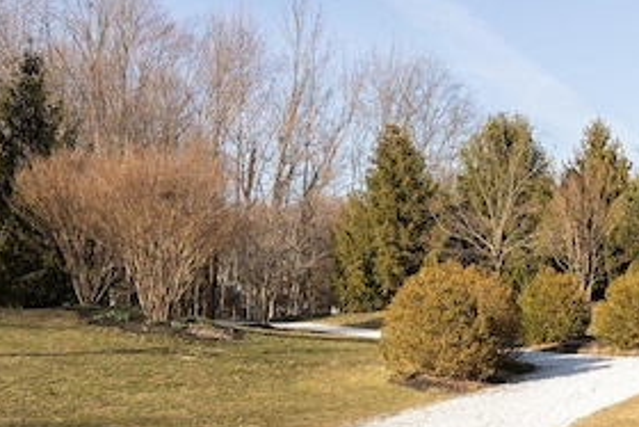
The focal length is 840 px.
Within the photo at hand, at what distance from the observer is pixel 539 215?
32.5 metres

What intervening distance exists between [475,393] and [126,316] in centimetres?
878

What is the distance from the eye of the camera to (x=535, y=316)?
20.3m

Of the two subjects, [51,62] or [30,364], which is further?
[51,62]

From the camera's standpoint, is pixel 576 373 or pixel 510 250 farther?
pixel 510 250

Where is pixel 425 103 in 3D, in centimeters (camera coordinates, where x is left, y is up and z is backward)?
(-525, 531, -4142)

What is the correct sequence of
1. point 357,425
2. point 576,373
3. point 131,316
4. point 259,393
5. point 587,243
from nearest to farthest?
point 357,425 < point 259,393 < point 576,373 < point 131,316 < point 587,243

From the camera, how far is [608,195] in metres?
30.3

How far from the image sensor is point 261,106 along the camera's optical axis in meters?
38.1

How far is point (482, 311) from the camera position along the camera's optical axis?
1393 cm

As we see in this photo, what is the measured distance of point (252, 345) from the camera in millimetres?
17206

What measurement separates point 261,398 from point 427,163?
3006cm

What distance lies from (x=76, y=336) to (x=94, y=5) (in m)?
22.5

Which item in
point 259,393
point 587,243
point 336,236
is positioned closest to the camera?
point 259,393

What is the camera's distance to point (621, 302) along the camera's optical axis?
18.3 metres

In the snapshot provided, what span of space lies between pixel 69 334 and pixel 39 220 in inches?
245

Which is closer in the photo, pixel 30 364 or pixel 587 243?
pixel 30 364

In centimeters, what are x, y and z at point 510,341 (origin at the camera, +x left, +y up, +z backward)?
(-344, -230, -1477)

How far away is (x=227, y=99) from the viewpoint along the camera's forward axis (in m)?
37.2

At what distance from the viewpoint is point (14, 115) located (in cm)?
2460

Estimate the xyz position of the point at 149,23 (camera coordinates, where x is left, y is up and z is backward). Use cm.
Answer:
(655, 745, -3630)

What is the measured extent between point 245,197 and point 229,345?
67.0 feet

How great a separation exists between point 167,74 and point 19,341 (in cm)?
2216
